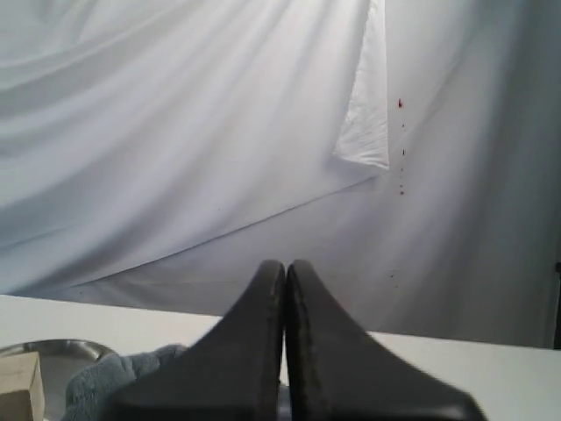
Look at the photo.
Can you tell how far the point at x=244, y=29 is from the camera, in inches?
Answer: It's 47.2 in away.
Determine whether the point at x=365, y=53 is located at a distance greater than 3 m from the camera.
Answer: no
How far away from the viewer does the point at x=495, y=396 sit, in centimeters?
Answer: I'd estimate 58.1 cm.
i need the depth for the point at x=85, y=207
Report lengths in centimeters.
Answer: It's roughly 134.7 cm from the lens.
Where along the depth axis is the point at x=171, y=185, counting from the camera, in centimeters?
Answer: It's roughly 130.4 cm from the lens.
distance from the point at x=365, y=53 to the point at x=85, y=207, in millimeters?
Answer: Around 949 mm, point to point.
